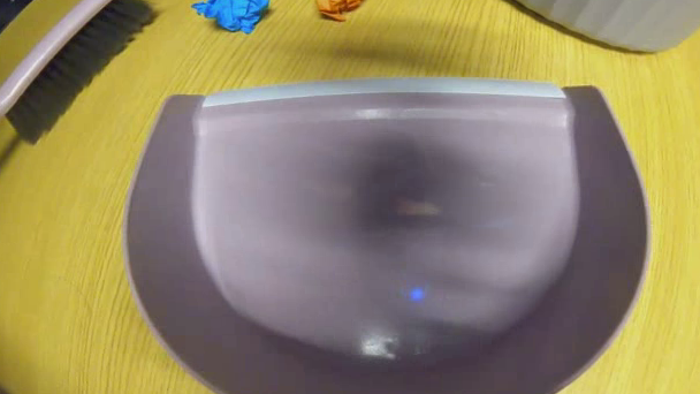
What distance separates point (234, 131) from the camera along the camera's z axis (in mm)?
167

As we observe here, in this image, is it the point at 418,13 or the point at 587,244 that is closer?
the point at 587,244

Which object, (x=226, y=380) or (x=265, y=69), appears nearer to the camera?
(x=226, y=380)

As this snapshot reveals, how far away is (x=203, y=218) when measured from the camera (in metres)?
0.160

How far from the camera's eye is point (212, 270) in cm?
15.2

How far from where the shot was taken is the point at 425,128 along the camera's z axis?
157 millimetres

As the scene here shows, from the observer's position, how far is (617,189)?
121 millimetres

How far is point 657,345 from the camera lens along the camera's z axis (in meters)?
0.116

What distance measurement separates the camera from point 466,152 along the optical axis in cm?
15.3

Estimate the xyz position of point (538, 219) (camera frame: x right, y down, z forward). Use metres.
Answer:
(0.079, 0.010, 0.141)

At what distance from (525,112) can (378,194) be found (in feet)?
0.263

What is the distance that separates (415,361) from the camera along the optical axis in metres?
0.130

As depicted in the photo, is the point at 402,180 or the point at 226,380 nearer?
the point at 226,380

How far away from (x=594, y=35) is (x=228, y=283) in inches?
9.67

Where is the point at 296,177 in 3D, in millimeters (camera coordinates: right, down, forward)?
(-23, -9, 159)

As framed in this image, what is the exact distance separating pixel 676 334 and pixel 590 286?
78mm

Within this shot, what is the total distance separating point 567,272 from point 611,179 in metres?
0.049

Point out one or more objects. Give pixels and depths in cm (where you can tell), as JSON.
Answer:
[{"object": "pale lilac dustpan", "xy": [388, 250], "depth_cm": 14.7}, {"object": "small broom", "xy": [25, 89]}, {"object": "blue paper wad", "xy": [234, 6], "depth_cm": 18.1}]
